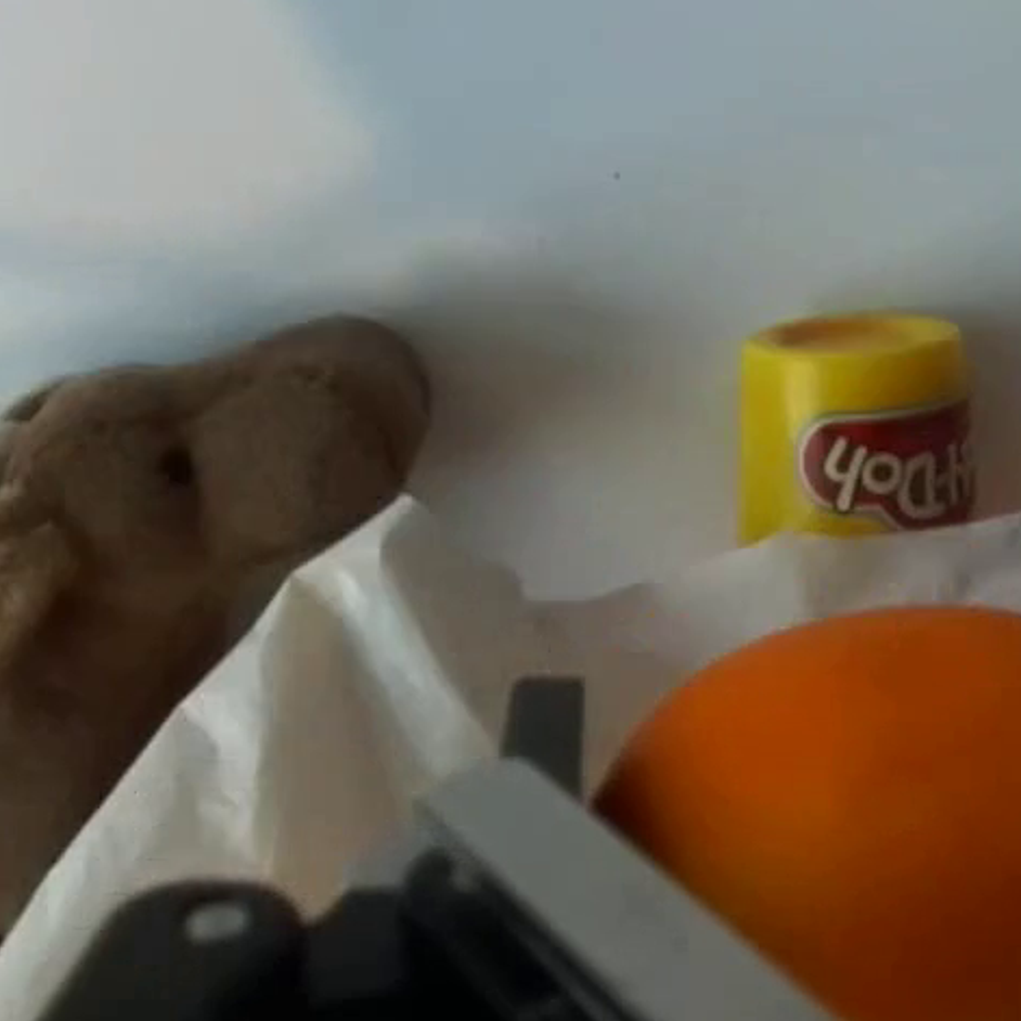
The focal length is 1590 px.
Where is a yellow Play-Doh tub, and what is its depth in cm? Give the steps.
Pixel: (859, 428)
Edge pixels: (738, 432), (972, 417)
Apparent size = √((972 − 738)² + (432 − 417)²) = 234 px
True size ≈ 3.9 cm
Distance = focal length × true size / apparent size = 1590 × 3.9 / 234 = 26.5 cm
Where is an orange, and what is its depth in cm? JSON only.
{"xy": [946, 835], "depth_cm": 13.6}
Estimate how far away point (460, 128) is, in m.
0.281
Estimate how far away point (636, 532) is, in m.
0.314
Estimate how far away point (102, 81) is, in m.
0.283
